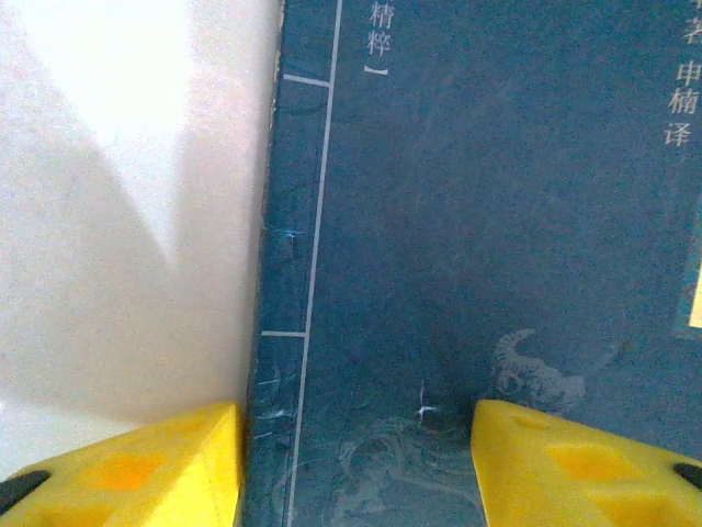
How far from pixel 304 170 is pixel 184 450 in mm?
54

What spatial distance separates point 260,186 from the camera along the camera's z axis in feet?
0.295

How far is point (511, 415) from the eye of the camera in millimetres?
82

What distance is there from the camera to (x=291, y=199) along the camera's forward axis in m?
0.085

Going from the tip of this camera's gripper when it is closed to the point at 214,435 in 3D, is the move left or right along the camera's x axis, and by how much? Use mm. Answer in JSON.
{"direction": "left", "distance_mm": 26}

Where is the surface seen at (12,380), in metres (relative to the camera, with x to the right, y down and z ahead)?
(-0.062, 0.022, 0.078)

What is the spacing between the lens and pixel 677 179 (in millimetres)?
97

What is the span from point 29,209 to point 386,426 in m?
0.080

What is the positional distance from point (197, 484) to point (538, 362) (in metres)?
0.071

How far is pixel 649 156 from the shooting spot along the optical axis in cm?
9.6

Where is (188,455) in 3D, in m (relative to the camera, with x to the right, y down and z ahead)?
(-0.027, 0.031, 0.069)

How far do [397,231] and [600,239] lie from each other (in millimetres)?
45

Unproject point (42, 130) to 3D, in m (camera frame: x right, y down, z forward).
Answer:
(-0.054, -0.023, 0.074)

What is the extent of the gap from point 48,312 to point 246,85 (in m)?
0.057

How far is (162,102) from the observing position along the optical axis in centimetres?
8.0

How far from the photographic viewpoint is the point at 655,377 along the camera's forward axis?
97 millimetres

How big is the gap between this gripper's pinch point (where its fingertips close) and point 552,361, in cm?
4.4

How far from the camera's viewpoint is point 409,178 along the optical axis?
0.293 ft

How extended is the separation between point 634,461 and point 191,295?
8.3cm

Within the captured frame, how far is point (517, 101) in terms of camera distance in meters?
0.092

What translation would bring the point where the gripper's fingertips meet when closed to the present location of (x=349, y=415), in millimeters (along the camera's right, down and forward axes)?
(-2, -2, -3)
